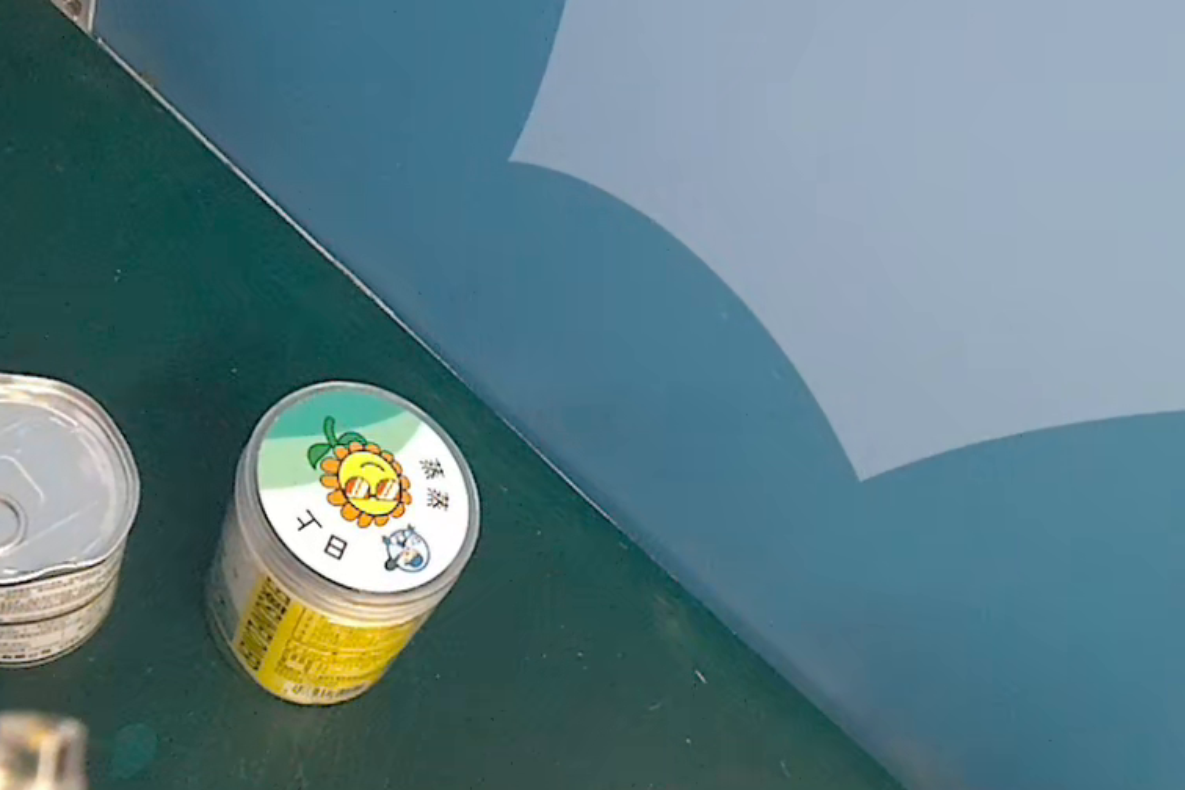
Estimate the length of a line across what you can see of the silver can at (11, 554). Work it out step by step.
Real span ≈ 8.9 cm
Opposite edges: (11, 375), (11, 663)
Span in pixels = 663 − 375 = 288 px
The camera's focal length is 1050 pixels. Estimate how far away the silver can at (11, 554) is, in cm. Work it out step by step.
Depth = focal length × real span ÷ span in pixels = 1050 × 8.9 ÷ 288 = 32.4 cm
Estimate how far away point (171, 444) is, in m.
0.422
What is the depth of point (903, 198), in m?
0.393
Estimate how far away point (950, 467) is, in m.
0.451
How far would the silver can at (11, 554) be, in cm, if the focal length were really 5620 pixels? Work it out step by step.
Depth = focal length × real span ÷ span in pixels = 5620 × 8.9 ÷ 288 = 173.7 cm
